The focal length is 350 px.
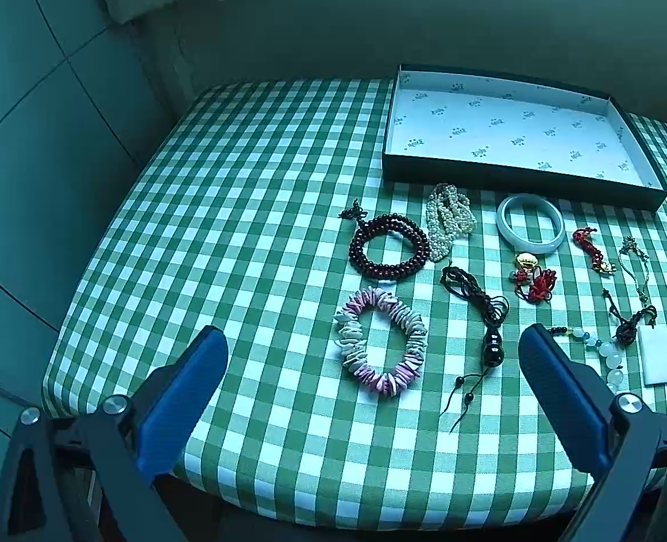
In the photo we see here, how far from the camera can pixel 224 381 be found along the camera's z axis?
0.255 m

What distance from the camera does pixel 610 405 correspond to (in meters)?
0.062

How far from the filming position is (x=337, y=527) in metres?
0.206

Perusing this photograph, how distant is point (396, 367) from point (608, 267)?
0.698ft

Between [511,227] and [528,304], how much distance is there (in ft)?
0.268

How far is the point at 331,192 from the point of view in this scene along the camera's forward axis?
13.60 inches

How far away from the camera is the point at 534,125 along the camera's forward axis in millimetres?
372

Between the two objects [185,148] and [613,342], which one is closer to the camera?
[613,342]

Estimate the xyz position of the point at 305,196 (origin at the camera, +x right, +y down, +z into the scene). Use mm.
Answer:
(-29, -74, 348)

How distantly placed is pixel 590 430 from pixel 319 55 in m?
0.711

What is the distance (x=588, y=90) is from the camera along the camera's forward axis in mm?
363

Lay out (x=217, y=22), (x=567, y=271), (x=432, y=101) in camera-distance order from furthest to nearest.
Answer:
1. (x=217, y=22)
2. (x=432, y=101)
3. (x=567, y=271)

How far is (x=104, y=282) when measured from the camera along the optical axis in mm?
321

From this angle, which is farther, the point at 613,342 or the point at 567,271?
the point at 567,271

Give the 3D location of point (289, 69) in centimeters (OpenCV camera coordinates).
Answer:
(-9.9, -40.5, 63.6)

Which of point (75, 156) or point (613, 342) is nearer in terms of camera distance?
point (613, 342)

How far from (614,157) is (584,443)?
438 millimetres

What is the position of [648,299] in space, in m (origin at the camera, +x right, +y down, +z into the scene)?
(0.287, 0.036, 0.231)

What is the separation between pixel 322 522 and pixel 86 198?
629 millimetres

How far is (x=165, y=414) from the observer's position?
0.077 meters

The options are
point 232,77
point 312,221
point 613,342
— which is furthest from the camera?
point 232,77

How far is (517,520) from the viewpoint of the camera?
177 millimetres

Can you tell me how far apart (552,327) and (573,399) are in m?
0.204
